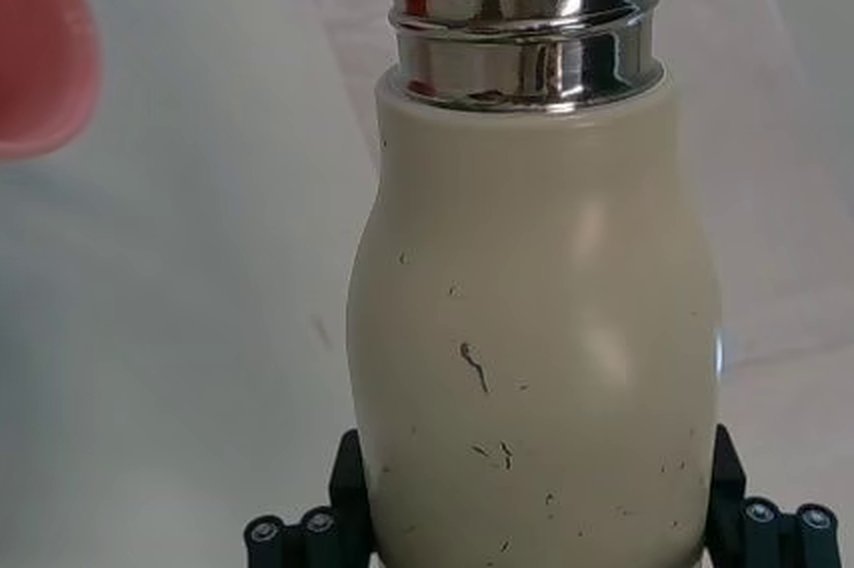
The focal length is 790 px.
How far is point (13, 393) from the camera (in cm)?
20.8
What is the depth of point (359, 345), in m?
0.139
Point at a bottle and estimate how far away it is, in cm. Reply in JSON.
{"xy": [535, 303], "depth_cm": 12.1}
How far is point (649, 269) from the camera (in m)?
0.126
